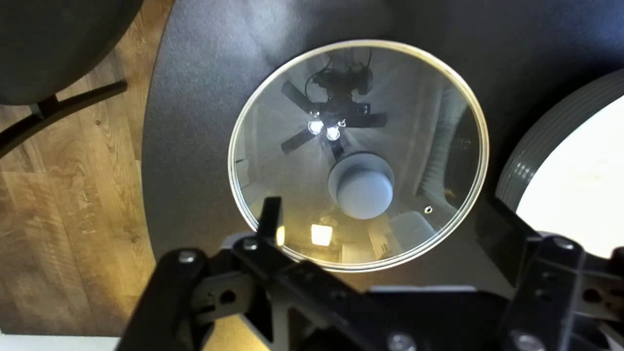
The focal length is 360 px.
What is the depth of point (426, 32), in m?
0.315
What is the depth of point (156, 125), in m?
0.352
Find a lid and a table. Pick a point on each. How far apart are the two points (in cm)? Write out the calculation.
Lid: pixel (358, 156), depth: about 34.3 cm
Table: pixel (190, 161), depth: about 36.9 cm
Difference in the image plane: about 17.0 cm
Depth difference = 36.9 - 34.3 = 2.6 cm
Straight-line distance = sqrt(difference in the image plane^2 + depth difference^2) = sqrt(17.0^2 + 2.6^2) = 17.2 cm
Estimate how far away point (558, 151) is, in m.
0.301
